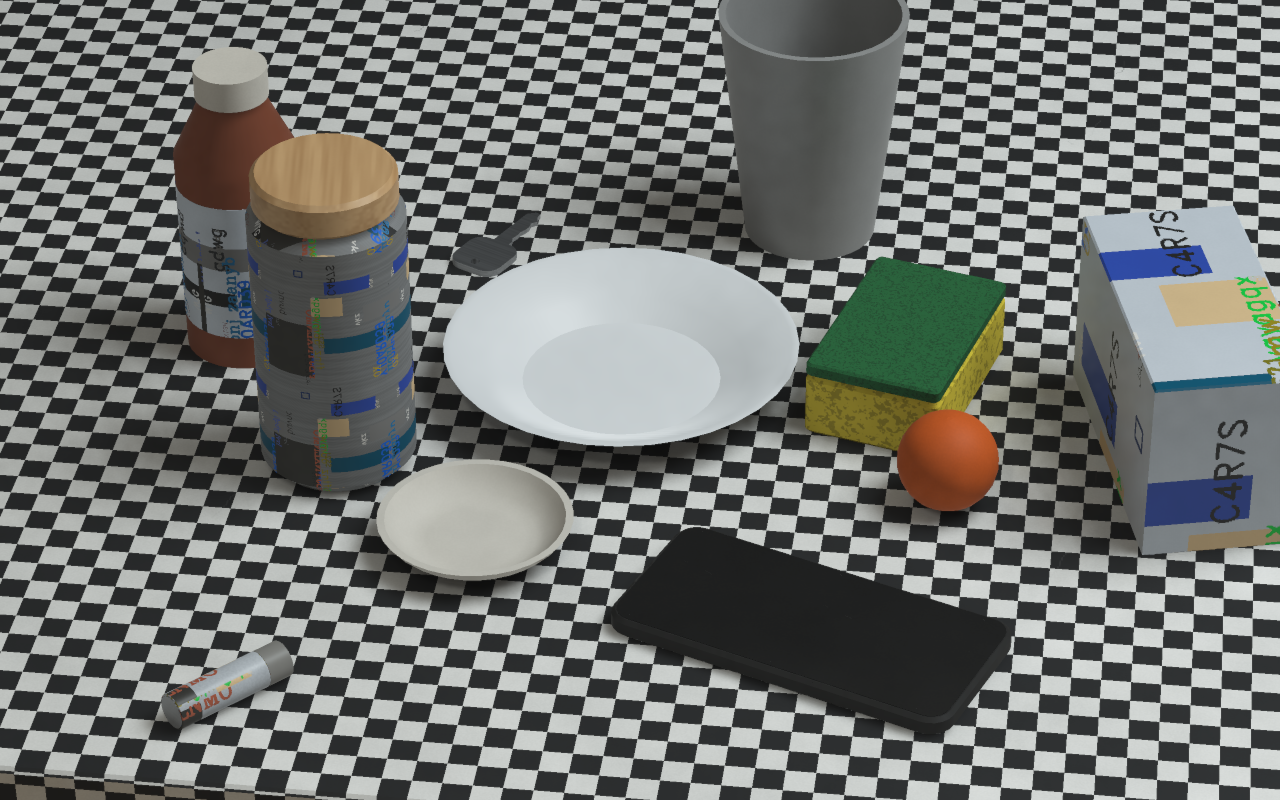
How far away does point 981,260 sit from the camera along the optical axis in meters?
1.771

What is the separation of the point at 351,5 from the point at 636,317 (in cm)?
30.8

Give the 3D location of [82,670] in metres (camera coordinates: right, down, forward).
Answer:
(-0.208, 0.101, 1.542)

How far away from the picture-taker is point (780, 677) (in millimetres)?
1527

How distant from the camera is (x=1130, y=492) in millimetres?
1608

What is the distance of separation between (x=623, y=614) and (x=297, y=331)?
0.168 metres

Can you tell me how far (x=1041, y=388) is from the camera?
1691 millimetres

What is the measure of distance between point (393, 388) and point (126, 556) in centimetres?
12.2

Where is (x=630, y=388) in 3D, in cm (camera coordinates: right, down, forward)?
(-0.4, -0.5, 168.6)

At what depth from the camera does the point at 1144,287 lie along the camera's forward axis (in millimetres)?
1611

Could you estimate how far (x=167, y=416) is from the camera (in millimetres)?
1678

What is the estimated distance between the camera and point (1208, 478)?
1579mm

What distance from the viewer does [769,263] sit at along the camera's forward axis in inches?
69.69

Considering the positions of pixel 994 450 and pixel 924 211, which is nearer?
pixel 994 450

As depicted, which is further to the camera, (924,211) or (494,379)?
(924,211)

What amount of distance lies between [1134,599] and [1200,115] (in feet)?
1.198

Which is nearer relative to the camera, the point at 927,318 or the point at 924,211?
the point at 927,318

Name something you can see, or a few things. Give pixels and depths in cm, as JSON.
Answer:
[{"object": "ball", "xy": [947, 460], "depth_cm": 159.6}, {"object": "bottle", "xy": [222, 198], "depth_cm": 166.0}]
